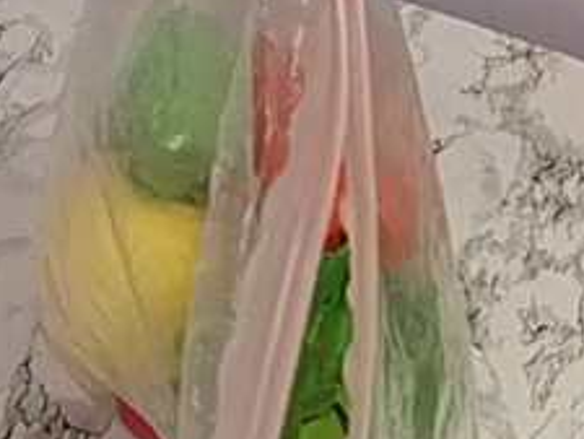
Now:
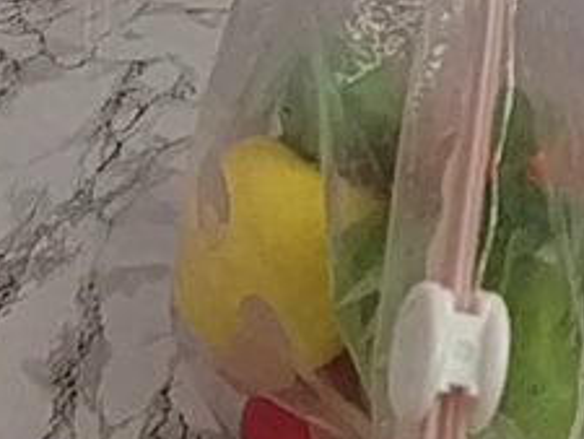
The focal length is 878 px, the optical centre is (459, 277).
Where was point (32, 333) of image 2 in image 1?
out of view
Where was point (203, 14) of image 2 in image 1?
out of view
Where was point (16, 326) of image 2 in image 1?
out of view
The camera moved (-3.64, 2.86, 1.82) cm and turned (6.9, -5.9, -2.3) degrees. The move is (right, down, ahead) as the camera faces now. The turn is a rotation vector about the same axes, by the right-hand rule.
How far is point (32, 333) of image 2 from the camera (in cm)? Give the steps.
Same point in image 1: out of view, so can't triangulate
Depth ≈ 37.5 cm
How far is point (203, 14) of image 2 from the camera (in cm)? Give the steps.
Same point in image 1: out of view, so can't triangulate
Depth ≈ 62.0 cm
